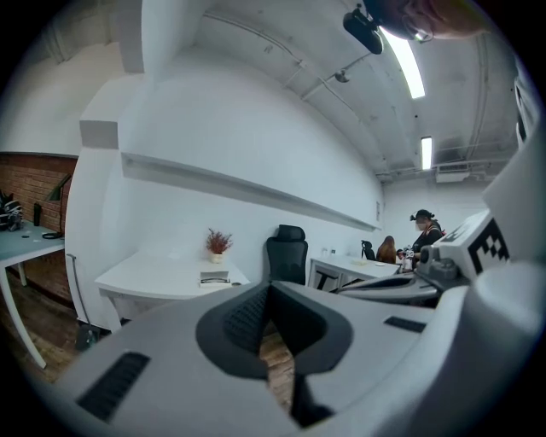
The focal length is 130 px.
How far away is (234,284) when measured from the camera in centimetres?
65.0

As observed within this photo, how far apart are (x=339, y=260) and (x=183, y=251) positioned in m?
1.83

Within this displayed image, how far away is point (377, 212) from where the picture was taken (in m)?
3.12

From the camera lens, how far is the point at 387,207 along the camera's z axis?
347.6 cm

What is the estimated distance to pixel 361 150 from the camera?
8.119 feet

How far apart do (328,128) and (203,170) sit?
2.08 m

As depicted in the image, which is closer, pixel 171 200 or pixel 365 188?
pixel 171 200

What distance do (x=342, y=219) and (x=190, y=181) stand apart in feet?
7.68

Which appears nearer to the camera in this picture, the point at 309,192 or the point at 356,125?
the point at 309,192

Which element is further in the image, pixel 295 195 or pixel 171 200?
pixel 295 195

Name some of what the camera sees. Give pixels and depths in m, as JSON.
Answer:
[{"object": "case", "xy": [214, 277], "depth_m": 0.624}]

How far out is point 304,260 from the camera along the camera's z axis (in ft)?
4.63

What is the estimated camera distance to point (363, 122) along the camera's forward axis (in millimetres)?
1854

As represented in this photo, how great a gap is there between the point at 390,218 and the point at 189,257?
5194 millimetres

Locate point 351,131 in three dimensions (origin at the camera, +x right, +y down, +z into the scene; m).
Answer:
(1.543, -1.711, 2.025)

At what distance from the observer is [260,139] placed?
1135mm

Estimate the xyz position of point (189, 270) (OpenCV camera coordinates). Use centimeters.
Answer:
(-52.3, 33.2, 69.7)

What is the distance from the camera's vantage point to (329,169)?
1749mm
